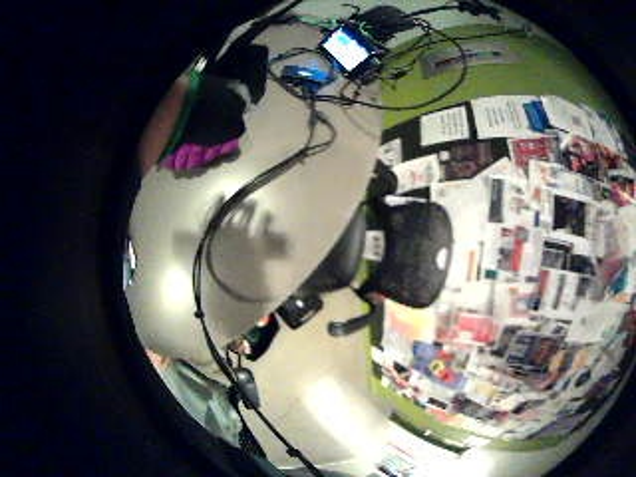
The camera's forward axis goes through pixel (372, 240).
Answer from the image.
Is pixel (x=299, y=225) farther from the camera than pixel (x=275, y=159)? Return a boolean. True
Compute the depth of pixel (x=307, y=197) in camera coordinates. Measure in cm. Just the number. 27.3
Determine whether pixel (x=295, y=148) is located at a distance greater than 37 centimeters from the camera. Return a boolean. False
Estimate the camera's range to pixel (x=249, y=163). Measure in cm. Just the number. 18.4
